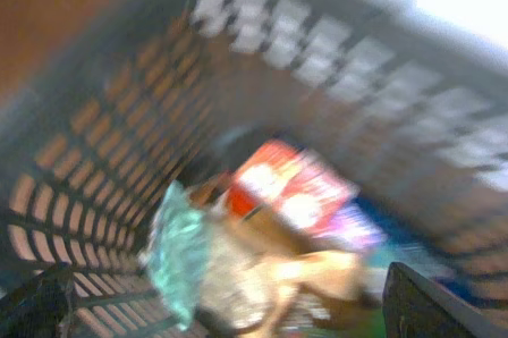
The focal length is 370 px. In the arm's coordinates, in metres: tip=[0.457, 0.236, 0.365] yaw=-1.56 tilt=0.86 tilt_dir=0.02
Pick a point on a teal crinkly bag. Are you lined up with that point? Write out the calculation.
Teal crinkly bag: pixel (174, 259)
Spot straight below the gripper: (237, 307)
Offset right in the image ≈ -0.069 m
Offset up in the image ≈ 0.048 m
Image right, in the arm's axes = (cos(yaw), sin(yaw)) = (cos(-1.56), sin(-1.56)) = (0.011, -1.000)
Image up, in the arm's axes = (-sin(yaw), cos(yaw)) = (1.000, 0.011)
Move = offset right × image right + offset up × image up = -0.069 × (0.011, -1.000) + 0.048 × (1.000, 0.011) = (0.047, 0.070) m
Goal = tip + move = (0.457, 0.236) + (0.047, 0.070) = (0.504, 0.306) m
Distance to move = √(0.047² + 0.070²) = 0.084 m
Lined up (within 0.02 m)? 0.084 ≥ 0.02, so no
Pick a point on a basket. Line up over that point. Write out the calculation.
Basket: pixel (458, 160)
Spot straight below the gripper: (237, 307)
Offset right in the image ≈ 0.186 m
Offset up in the image ≈ 0.112 m
Image right, in the arm's axes = (cos(yaw), sin(yaw)) = (cos(-1.56), sin(-1.56)) = (0.011, -1.000)
Image up, in the arm's axes = (-sin(yaw), cos(yaw)) = (1.000, 0.011)
Move = offset right × image right + offset up × image up = 0.186 × (0.011, -1.000) + 0.112 × (1.000, 0.011) = (0.114, -0.185) m
Goal = tip + move = (0.457, 0.236) + (0.114, -0.185) = (0.571, 0.051) m
Distance to move = √(0.114² + (-0.185)²) = 0.217 m
Already lined up (within 0.02 m)? 0.217 ≥ 0.02, so no
